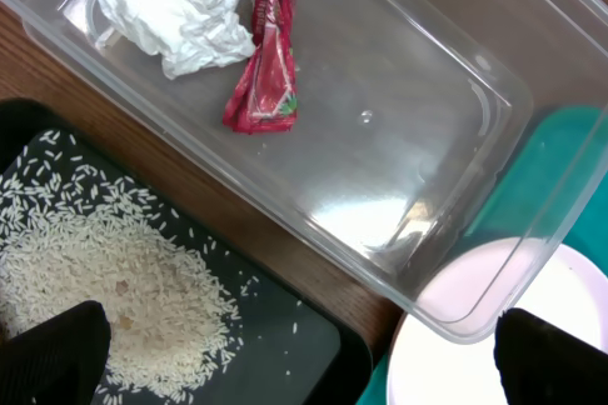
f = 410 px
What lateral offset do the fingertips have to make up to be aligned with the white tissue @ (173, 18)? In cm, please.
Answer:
Left 7.1 cm
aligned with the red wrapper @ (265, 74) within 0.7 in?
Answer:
No
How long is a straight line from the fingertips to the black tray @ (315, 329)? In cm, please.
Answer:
19.6 cm
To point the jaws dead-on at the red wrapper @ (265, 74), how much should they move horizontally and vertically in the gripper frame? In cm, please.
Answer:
Left 2.4 cm; up 2.1 cm
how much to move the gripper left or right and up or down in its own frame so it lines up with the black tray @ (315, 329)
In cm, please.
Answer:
Right 0.8 cm; down 14.2 cm
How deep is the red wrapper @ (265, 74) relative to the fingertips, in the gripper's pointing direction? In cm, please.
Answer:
18.3 cm
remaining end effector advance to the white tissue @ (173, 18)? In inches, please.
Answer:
6.5 in
